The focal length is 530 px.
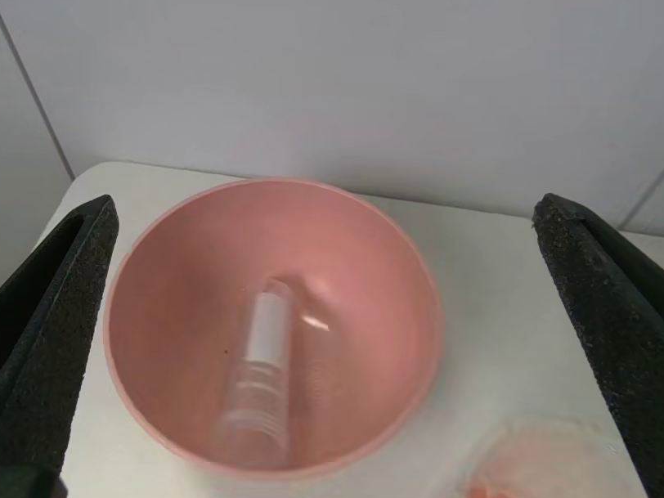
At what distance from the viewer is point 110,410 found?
0.283 m

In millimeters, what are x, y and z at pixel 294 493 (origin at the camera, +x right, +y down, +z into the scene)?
(-19, 122, 267)

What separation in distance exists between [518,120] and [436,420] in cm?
17.7

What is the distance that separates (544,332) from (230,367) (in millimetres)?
186

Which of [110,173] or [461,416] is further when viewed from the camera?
[110,173]

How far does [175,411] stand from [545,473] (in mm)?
188

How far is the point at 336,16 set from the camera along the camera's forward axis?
270 mm

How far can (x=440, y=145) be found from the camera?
0.337 m

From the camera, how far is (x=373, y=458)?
27.9 centimetres

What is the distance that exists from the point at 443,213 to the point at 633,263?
0.919 feet

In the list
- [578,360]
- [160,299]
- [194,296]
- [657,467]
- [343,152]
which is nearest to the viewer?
[657,467]

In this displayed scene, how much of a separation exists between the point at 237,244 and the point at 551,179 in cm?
20.6

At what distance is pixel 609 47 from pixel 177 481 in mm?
309

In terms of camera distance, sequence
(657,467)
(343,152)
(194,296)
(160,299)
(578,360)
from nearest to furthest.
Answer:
(657,467) < (160,299) < (194,296) < (578,360) < (343,152)

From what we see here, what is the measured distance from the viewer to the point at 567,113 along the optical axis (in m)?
0.308

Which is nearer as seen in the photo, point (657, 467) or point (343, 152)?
point (657, 467)

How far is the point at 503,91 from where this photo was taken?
30.0 cm

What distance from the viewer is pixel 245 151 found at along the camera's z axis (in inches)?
14.13

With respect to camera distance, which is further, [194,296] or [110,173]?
[110,173]

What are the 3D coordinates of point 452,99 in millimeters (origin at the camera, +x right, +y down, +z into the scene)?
(69, -86, 307)

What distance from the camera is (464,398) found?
30.0cm

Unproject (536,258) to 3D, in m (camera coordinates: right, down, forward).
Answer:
(0.132, 0.006, 0.357)

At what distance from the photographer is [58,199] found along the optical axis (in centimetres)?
42.4
